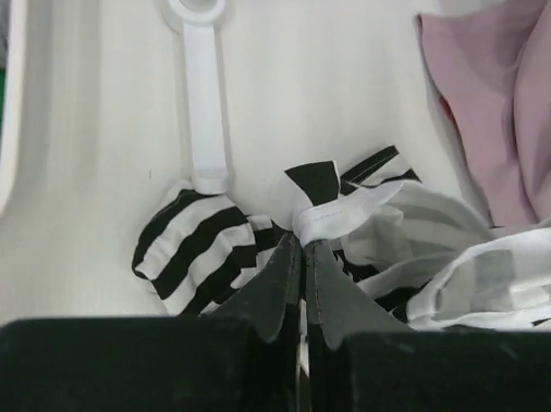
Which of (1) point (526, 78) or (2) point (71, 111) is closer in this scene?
(2) point (71, 111)

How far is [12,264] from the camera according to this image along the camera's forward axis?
0.341 metres

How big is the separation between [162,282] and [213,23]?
0.789 ft

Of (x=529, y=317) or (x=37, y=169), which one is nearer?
(x=529, y=317)

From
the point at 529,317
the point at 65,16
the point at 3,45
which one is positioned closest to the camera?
the point at 529,317

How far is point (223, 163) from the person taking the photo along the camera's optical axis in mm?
378

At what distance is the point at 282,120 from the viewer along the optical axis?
1.380 ft

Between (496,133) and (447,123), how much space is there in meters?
0.053

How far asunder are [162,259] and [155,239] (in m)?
0.018

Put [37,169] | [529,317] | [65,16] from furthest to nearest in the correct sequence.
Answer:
[65,16], [37,169], [529,317]

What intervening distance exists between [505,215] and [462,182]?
0.058m

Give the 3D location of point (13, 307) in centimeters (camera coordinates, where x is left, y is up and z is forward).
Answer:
(19.9, -7.7, 33.7)

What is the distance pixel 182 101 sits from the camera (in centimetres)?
39.8

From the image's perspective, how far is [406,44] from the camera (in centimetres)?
47.6

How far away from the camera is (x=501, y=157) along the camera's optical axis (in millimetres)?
446

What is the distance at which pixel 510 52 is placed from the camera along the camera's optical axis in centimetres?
45.8

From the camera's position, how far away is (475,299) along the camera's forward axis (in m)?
0.172

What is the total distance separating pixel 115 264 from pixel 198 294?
0.076 m

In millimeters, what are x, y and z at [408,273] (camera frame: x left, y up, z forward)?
(-53, -27, 168)

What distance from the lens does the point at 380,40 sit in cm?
46.8

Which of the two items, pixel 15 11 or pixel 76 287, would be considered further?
pixel 76 287

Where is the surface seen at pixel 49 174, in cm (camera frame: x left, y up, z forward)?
(18.6, 2.6, 35.9)

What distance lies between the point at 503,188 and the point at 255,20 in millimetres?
317
